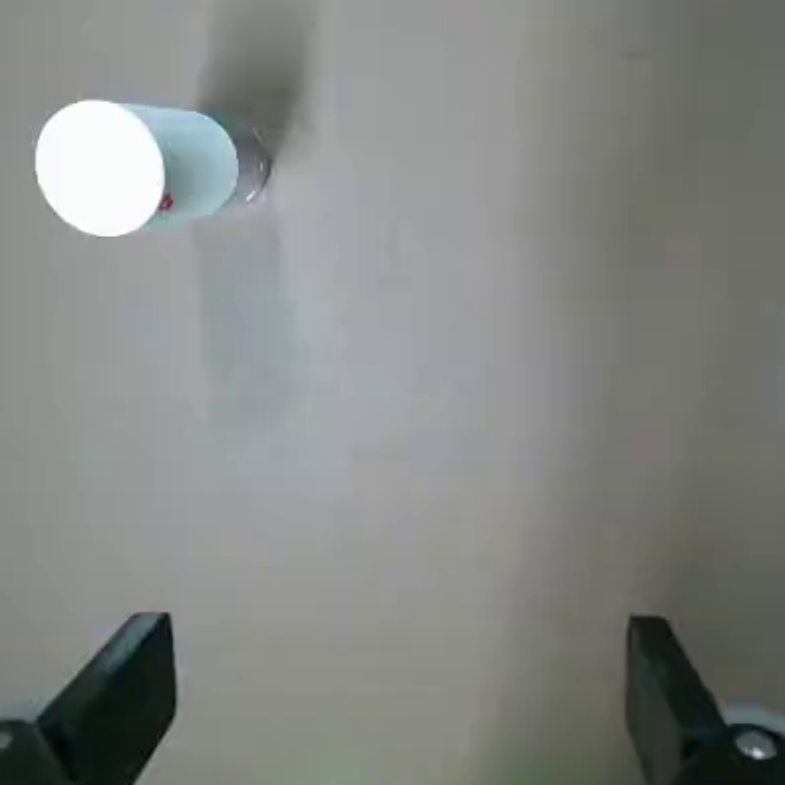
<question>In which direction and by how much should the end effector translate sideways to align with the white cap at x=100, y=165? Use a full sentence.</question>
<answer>To line the gripper up with the white cap at x=100, y=165, it needs to move 15.0 centimeters left.</answer>
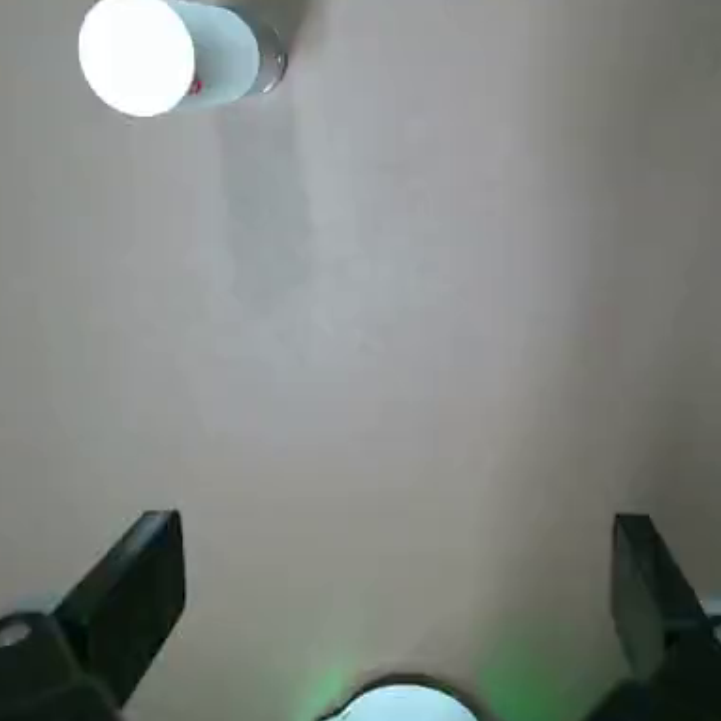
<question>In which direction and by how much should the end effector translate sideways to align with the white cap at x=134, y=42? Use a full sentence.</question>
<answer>To line the gripper up with the white cap at x=134, y=42, it needs to move 14.7 centimeters left.</answer>
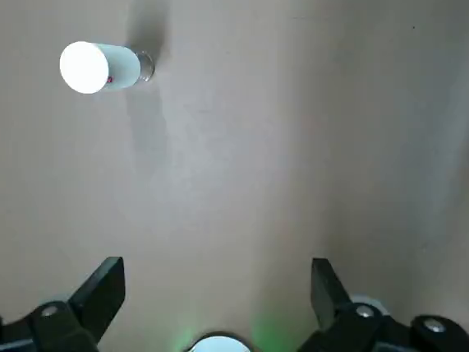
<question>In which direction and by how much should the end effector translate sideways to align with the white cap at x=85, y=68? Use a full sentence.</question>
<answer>To line the gripper up with the white cap at x=85, y=68, it needs to move 17.5 centimeters left.</answer>
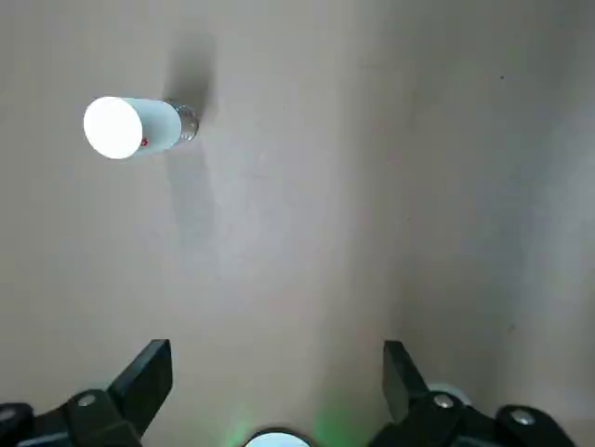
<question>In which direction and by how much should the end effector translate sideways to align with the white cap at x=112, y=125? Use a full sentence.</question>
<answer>To line the gripper up with the white cap at x=112, y=125, it needs to move 17.9 centimeters left.</answer>
